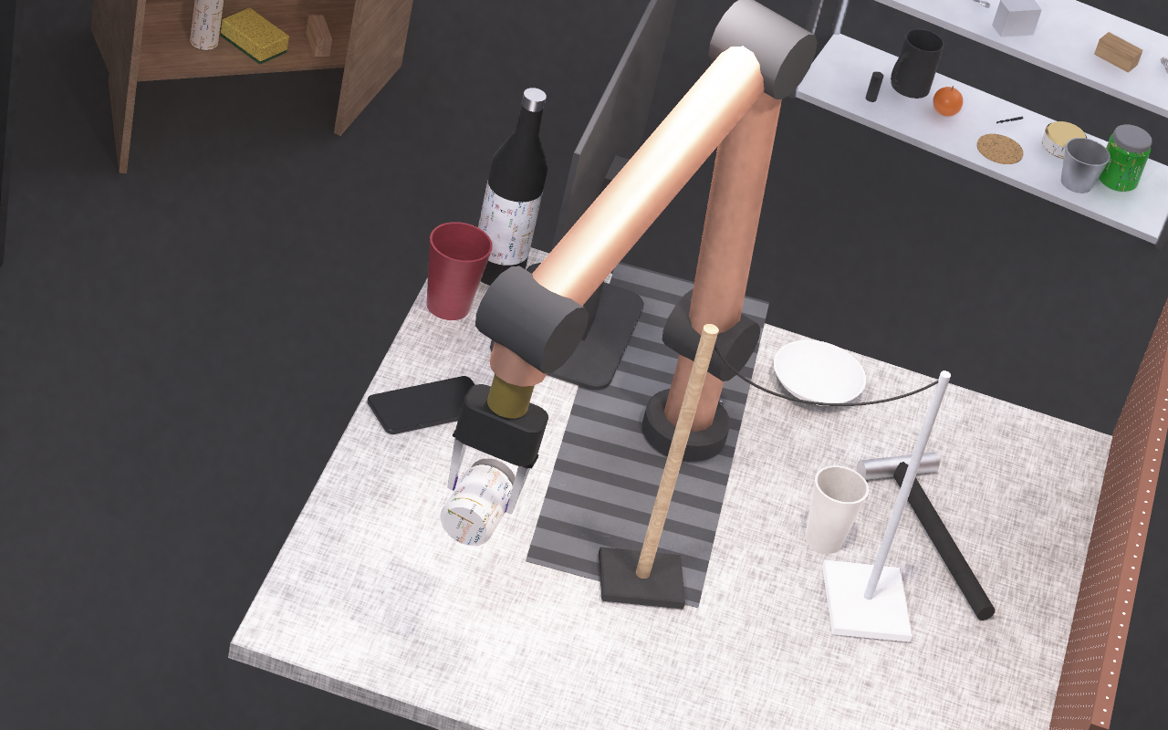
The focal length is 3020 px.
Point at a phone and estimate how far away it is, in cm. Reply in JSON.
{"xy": [420, 404], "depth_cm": 392.9}
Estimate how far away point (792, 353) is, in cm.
413.5
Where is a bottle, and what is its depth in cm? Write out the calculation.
Pixel: (515, 191)
Edge pixels: (487, 181), (542, 193)
Apparent span = √((542 - 487)² + (193 - 181)²) = 56 px
True span ≈ 7.6 cm
Distance from the camera = focal length · true span / apparent span = 3020 · 7.6 / 56 = 409.9 cm
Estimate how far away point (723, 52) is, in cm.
350.4
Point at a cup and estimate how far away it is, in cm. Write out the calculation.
Pixel: (455, 268)
Edge pixels: (456, 319), (462, 223)
Apparent span = √((462 - 456)² + (319 - 223)²) = 96 px
True span ≈ 13.0 cm
Distance from the camera = focal length · true span / apparent span = 3020 · 13.0 / 96 = 409.0 cm
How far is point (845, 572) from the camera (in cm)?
382.7
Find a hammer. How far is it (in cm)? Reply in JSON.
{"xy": [932, 524], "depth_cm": 391.7}
